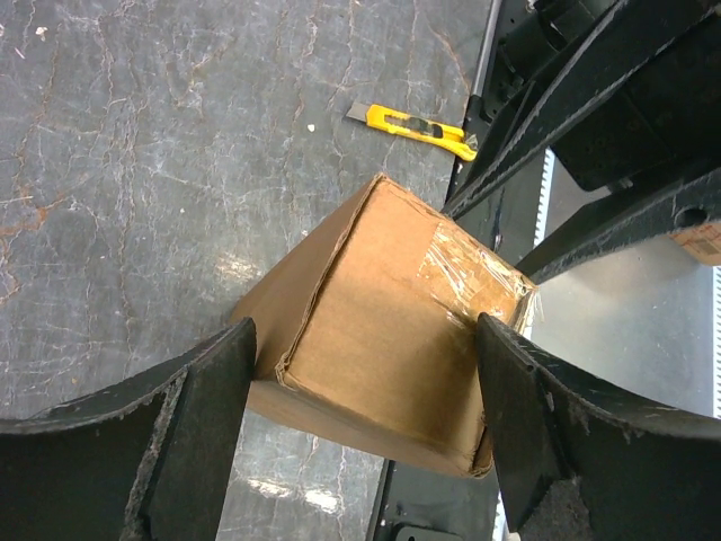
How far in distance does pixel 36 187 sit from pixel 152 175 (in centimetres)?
7.2

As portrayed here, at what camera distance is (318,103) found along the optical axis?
40.0 centimetres

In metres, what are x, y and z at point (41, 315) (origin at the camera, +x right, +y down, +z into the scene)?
(-0.208, 0.027, 0.278)

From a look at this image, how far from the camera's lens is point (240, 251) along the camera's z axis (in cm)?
34.3

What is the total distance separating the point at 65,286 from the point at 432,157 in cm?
33.4

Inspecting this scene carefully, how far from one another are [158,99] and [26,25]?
0.09 meters

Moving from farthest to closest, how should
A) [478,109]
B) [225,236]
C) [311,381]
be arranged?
[478,109], [225,236], [311,381]

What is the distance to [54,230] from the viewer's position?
0.29 m

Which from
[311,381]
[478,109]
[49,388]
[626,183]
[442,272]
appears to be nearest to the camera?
[311,381]

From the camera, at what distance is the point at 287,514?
0.32 m

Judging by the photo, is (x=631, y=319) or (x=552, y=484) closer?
(x=552, y=484)

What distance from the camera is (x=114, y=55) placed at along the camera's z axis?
328 millimetres

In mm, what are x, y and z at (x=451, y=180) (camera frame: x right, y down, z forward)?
(87, -94, 456)

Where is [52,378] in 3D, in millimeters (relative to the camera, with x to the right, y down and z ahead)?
(-198, 67, 275)

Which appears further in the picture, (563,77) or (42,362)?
(42,362)

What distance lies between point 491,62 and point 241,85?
0.30 meters

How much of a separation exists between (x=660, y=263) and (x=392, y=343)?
0.60 meters

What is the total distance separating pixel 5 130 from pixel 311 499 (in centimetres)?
33.4

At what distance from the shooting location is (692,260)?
621mm

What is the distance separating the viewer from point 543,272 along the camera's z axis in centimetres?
17.7

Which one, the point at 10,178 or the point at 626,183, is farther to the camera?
the point at 10,178

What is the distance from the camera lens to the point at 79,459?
0.06 m

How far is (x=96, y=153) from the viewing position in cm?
31.0
